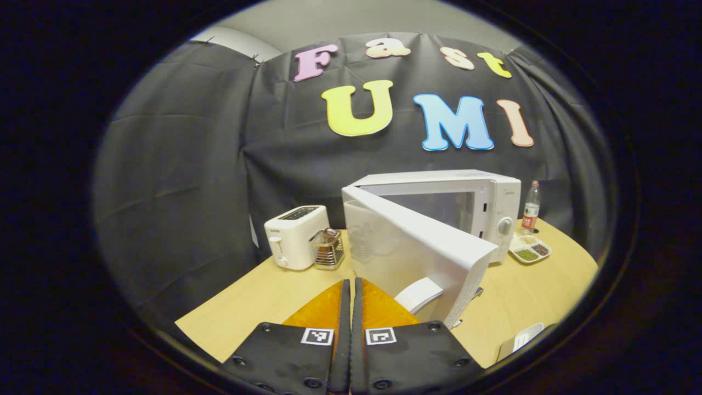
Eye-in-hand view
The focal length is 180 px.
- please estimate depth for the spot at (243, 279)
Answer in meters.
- Approximately 0.445 m
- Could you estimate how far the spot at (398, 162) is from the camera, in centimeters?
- Approximately 73.2 cm
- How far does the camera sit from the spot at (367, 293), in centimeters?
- Approximately 11.4 cm
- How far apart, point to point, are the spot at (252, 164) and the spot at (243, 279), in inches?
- Approximately 27.3 in
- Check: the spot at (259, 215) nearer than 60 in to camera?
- Yep
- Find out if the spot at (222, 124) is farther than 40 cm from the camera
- Yep
